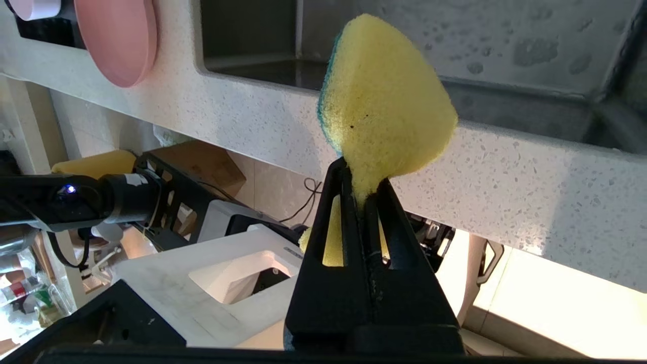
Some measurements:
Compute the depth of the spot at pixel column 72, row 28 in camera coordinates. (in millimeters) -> 610 millimeters from the camera.
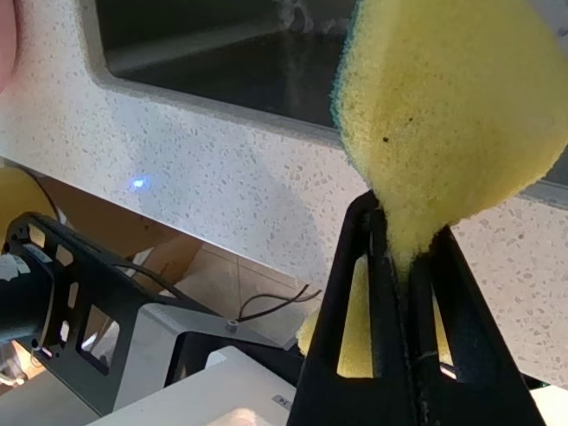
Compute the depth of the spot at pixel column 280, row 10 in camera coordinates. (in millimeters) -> 561 millimeters from the camera.
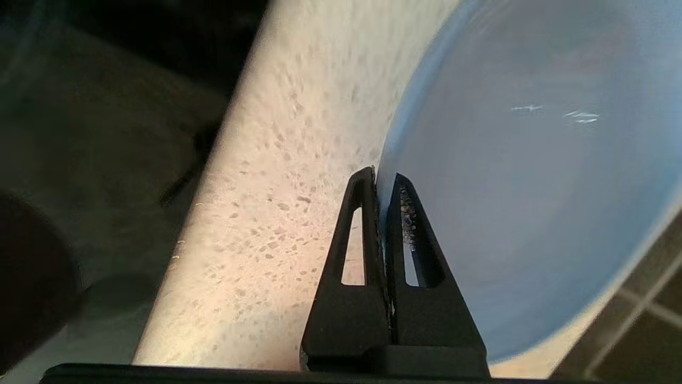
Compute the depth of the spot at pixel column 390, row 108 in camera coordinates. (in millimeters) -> 163 millimeters from the camera.
